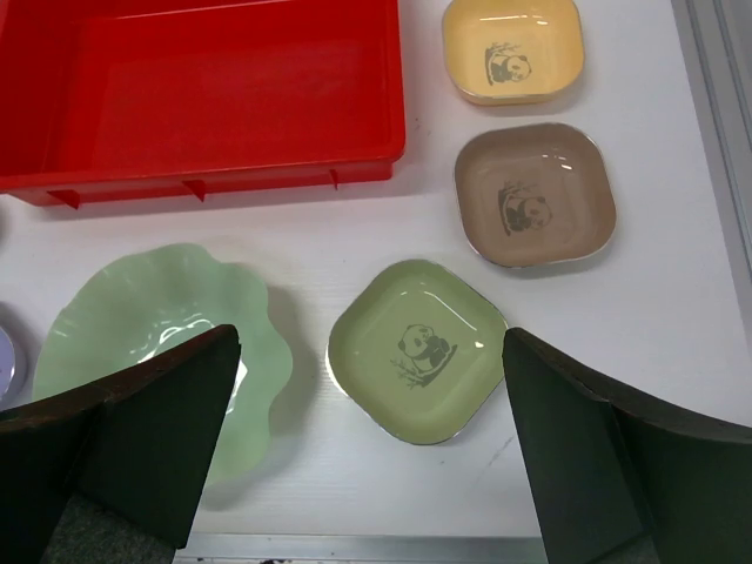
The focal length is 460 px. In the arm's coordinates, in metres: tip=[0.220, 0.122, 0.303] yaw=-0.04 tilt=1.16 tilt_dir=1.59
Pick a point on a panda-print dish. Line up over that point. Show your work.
Panda-print dish: at (414, 353)
Where the gripper would land: (419, 388)
Gap right in the picture ≈ -0.004 m
Gap up in the picture ≈ 0.033 m
Picture right, in the arm's axes = (cos(yaw), sin(yaw)) = (cos(-0.04), sin(-0.04)) = (0.999, -0.040)
Picture up, in the arm's axes = (-sin(yaw), cos(yaw)) = (0.040, 0.999)
Move = gap right × picture right + gap up × picture up = -0.004 × (0.999, -0.040) + 0.033 × (0.040, 0.999) = (-0.003, 0.033) m
Target = tip + move = (0.220, 0.122) + (-0.003, 0.033) = (0.217, 0.155) m
Distance to move = √((-0.003)² + 0.033²) = 0.033 m
Lined up before the move (within 0.02 m)? 0.033 ≥ 0.02, so no
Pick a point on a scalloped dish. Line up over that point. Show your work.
Scalloped dish: at (158, 299)
Where the gripper would land: (419, 388)
Gap right in the picture ≈ -0.250 m
Gap up in the picture ≈ 0.082 m
Picture right, in the arm's axes = (cos(yaw), sin(yaw)) = (cos(-0.04), sin(-0.04)) = (0.999, -0.040)
Picture up, in the arm's axes = (-sin(yaw), cos(yaw)) = (0.040, 0.999)
Move = gap right × picture right + gap up × picture up = -0.250 × (0.999, -0.040) + 0.082 × (0.040, 0.999) = (-0.246, 0.092) m
Target = tip + move = (0.220, 0.122) + (-0.246, 0.092) = (-0.026, 0.214) m
Distance to move = √((-0.246)² + 0.092²) = 0.263 m
Lined up before the move (within 0.02 m)? 0.263 ≥ 0.02, so no
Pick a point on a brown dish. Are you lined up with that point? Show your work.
Brown dish: at (534, 188)
Where the gripper would land: (419, 388)
Gap right in the picture ≈ 0.119 m
Gap up in the picture ≈ 0.199 m
Picture right, in the arm's axes = (cos(yaw), sin(yaw)) = (cos(-0.04), sin(-0.04)) = (0.999, -0.040)
Picture up, in the arm's axes = (-sin(yaw), cos(yaw)) = (0.040, 0.999)
Move = gap right × picture right + gap up × picture up = 0.119 × (0.999, -0.040) + 0.199 × (0.040, 0.999) = (0.127, 0.194) m
Target = tip + move = (0.220, 0.122) + (0.127, 0.194) = (0.347, 0.316) m
Distance to move = √(0.127² + 0.194²) = 0.232 m
Lined up (within 0.02 m)? 0.232 ≥ 0.02, so no
